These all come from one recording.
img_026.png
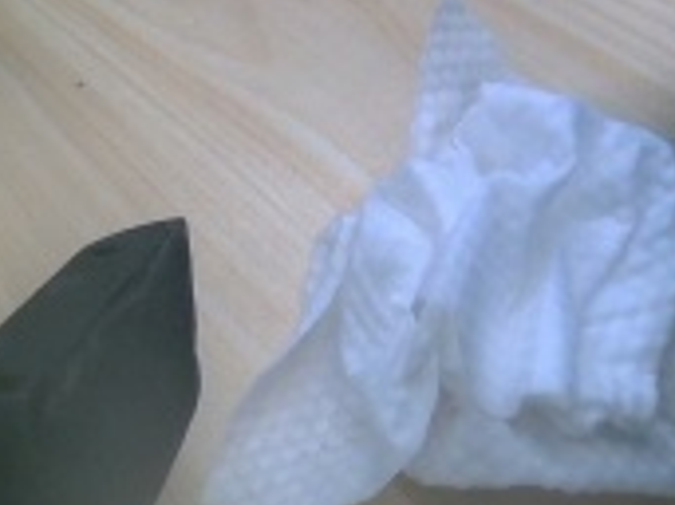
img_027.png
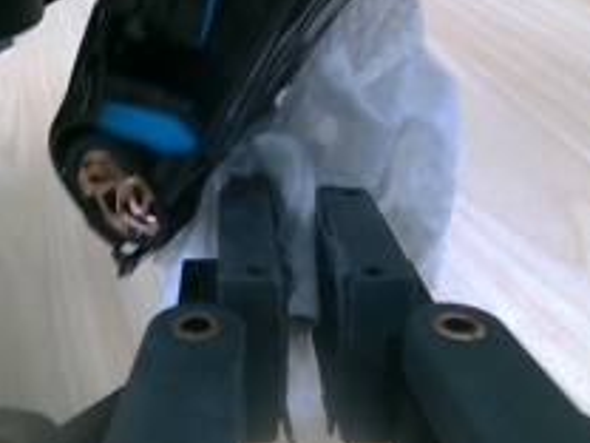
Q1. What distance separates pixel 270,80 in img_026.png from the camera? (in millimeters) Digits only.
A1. 211

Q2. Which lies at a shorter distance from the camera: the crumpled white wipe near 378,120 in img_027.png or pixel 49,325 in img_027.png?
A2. crumpled white wipe near 378,120 in img_027.png

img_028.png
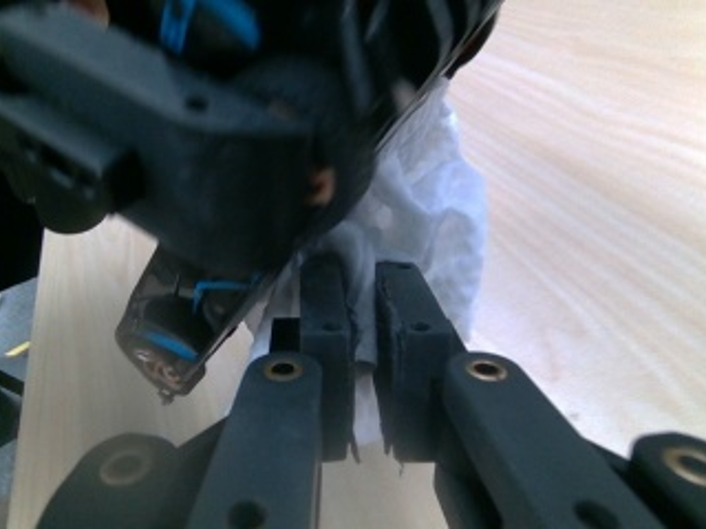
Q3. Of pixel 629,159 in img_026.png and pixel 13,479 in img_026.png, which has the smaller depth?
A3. pixel 13,479 in img_026.png

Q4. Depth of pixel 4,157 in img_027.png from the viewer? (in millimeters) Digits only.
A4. 310

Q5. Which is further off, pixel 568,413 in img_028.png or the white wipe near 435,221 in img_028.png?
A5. pixel 568,413 in img_028.png

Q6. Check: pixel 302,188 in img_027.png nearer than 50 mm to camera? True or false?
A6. false

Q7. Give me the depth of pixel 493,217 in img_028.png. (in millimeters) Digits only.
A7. 247

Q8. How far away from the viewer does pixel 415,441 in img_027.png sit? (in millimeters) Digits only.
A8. 73

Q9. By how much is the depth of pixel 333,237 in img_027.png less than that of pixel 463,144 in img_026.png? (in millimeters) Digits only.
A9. 56

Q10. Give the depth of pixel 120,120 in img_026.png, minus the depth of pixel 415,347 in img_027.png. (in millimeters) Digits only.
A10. 146

